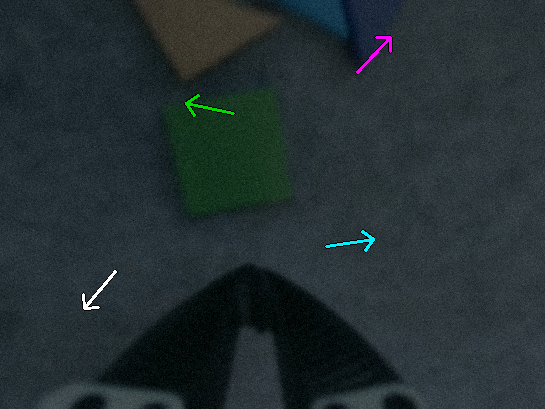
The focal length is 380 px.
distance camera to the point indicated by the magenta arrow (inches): 4.9
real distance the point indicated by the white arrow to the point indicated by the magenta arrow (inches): 5.7
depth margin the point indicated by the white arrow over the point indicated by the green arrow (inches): 1.0
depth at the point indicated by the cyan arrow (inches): 5.7
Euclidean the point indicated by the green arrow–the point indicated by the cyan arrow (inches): 3.2
